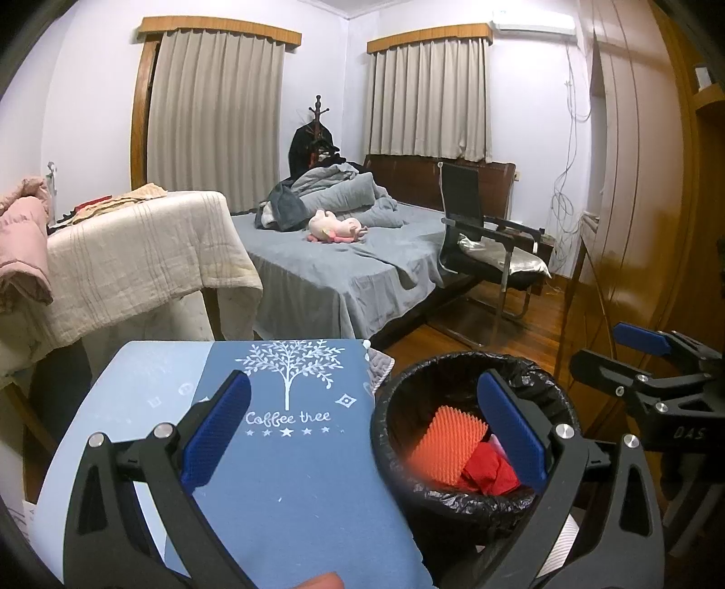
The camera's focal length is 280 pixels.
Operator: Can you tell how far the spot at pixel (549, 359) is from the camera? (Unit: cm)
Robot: 128.6
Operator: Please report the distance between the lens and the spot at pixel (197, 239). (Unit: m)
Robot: 0.655
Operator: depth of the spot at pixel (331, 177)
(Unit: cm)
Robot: 176.3
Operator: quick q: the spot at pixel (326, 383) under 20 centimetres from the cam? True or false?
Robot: False
